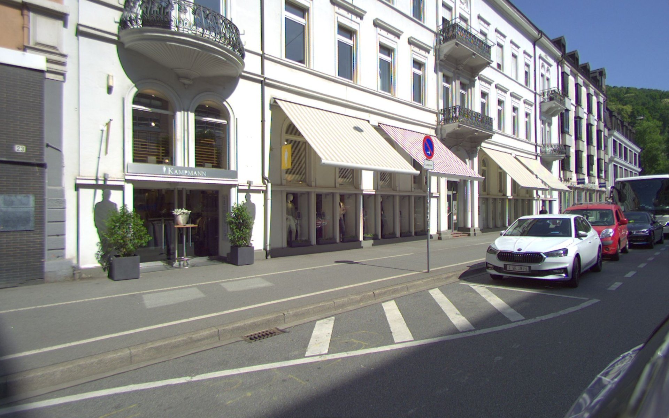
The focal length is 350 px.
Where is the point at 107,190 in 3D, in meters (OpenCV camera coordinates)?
(-5.21, -0.34, 8.08)

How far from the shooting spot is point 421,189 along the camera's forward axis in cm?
1684

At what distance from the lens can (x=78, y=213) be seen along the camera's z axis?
7.81 m

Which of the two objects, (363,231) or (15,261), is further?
(363,231)

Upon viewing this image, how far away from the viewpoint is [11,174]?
22.7 feet

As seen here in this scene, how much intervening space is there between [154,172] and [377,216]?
8776 millimetres

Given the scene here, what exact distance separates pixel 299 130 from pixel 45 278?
675 centimetres

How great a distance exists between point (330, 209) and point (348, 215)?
1258 millimetres

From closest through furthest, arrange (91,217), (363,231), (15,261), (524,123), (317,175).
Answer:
(15,261) < (91,217) < (317,175) < (363,231) < (524,123)

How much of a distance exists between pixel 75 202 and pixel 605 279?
11.9 m

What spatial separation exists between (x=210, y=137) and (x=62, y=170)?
4131 millimetres

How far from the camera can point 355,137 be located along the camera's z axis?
11.9 meters

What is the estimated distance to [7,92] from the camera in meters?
6.90

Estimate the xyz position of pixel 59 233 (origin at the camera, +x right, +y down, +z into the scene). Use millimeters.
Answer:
(-5833, 592, 7454)

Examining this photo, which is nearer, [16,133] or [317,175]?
[16,133]

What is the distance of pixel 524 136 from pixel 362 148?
63.2ft

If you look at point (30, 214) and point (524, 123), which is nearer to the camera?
point (30, 214)

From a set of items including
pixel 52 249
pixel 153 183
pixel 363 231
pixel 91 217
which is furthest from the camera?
pixel 363 231

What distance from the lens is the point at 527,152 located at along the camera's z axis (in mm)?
25288

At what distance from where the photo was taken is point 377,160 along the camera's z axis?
11.1 m

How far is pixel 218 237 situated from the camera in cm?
1090

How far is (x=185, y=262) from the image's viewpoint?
30.7 ft

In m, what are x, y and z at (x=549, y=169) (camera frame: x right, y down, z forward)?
(17.97, -2.83, 28.29)
